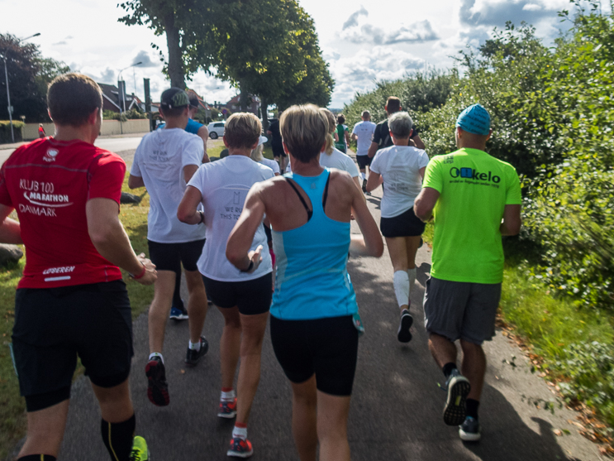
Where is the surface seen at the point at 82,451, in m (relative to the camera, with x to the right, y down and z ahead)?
(-1.38, 1.35, 3.24)

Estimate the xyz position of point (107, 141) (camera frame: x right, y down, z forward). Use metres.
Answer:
(-17.13, -7.70, 44.58)

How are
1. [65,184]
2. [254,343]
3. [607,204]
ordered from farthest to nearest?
[607,204] → [254,343] → [65,184]

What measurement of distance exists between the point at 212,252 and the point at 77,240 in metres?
1.20

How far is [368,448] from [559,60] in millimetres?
6179

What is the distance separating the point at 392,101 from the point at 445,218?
4.61 metres

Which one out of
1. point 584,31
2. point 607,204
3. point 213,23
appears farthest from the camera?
point 213,23

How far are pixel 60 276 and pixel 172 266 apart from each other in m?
1.91

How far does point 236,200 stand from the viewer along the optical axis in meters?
3.38

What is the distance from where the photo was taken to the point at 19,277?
717 centimetres

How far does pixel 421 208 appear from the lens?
3485 mm

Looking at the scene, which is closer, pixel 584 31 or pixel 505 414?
pixel 505 414

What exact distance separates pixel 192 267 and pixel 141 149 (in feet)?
3.47

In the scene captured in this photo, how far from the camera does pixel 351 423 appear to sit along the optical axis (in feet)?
11.8

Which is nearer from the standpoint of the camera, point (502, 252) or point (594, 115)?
point (502, 252)

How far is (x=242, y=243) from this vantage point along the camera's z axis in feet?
7.86

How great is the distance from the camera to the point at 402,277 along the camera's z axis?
5.23m

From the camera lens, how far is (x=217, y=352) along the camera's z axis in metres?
4.77

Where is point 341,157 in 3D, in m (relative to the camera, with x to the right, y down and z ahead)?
(0.32, -0.67, 4.79)

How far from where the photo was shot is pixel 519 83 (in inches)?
355

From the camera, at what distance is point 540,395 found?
13.3 ft

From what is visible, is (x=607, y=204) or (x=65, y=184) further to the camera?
(x=607, y=204)

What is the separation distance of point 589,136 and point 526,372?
2.34 meters
